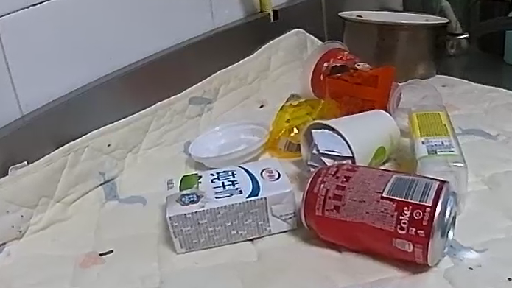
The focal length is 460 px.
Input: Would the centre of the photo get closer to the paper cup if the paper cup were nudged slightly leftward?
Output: yes
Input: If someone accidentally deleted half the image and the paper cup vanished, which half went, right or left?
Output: right
